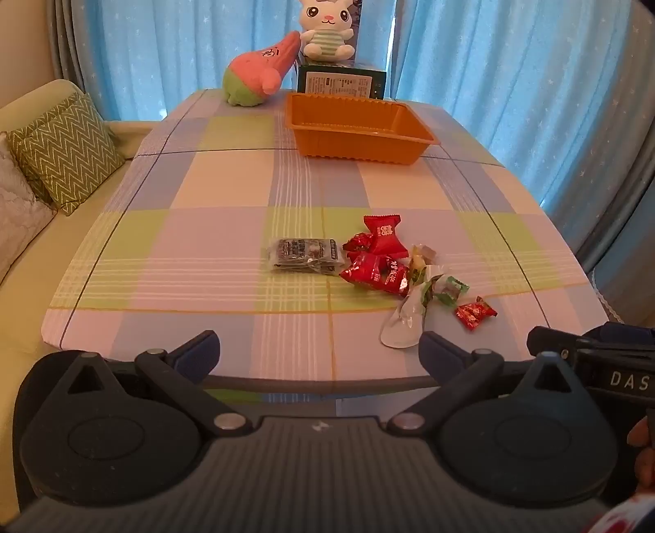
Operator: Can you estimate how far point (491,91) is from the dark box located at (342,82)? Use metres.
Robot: Roughly 0.596 m.
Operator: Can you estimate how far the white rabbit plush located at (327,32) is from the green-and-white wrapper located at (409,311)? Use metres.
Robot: Roughly 0.627 m.
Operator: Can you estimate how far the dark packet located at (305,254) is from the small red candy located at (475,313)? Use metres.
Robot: Roughly 0.205 m.
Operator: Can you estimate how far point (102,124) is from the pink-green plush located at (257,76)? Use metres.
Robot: Roughly 0.845 m.
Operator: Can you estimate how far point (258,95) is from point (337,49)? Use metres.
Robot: Roughly 0.220 m.
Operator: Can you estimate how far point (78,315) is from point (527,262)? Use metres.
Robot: Roughly 0.622 m.
